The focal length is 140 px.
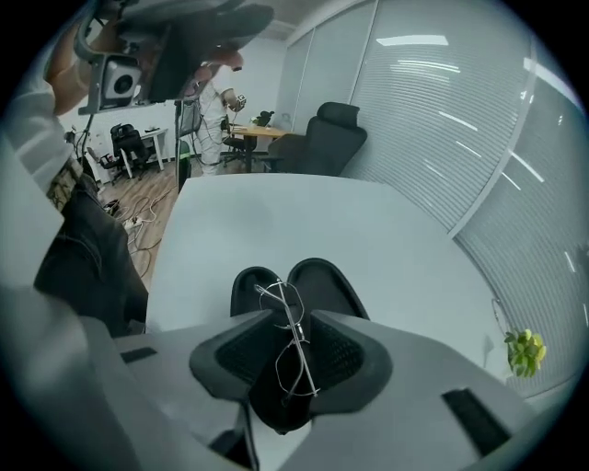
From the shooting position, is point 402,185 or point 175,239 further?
point 402,185

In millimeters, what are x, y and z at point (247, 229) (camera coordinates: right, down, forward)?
(-87, -16, 246)

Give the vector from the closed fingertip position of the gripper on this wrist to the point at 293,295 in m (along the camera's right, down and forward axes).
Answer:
(0.005, 0.014, 0.048)

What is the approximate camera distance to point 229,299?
0.518ft

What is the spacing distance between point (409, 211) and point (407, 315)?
1.672ft

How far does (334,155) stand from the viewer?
885 millimetres

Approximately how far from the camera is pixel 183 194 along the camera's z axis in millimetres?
281

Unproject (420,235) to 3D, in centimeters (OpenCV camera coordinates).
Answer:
(41.8, -0.8, 37.1)

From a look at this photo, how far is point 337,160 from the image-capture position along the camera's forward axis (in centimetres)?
88.0

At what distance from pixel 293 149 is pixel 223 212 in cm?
107.5

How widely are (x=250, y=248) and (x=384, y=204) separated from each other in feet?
1.624

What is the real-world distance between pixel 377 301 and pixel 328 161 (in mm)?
1001

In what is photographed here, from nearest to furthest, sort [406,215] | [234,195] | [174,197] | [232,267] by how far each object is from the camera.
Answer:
1. [232,267]
2. [234,195]
3. [406,215]
4. [174,197]

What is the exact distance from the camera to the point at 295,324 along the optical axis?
13.6 cm

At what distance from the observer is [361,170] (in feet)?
2.933

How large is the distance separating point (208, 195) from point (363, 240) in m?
0.373

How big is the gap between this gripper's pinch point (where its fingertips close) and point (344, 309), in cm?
8.7

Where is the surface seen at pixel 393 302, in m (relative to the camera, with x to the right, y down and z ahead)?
(0.167, 0.108, 0.195)

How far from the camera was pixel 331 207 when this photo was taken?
0.355 m

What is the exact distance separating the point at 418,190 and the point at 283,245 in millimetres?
801

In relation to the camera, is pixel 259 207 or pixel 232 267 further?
pixel 259 207

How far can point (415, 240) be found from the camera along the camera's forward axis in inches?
13.49

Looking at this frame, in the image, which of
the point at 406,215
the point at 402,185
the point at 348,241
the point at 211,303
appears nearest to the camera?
the point at 211,303

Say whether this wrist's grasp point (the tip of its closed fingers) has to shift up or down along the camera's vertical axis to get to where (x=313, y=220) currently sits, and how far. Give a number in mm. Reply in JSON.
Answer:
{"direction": "up", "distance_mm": 93}

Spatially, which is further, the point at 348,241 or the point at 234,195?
the point at 234,195

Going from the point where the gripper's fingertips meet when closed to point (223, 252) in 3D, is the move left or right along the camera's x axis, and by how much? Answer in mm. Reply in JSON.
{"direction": "left", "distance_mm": 104}

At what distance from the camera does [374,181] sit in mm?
821
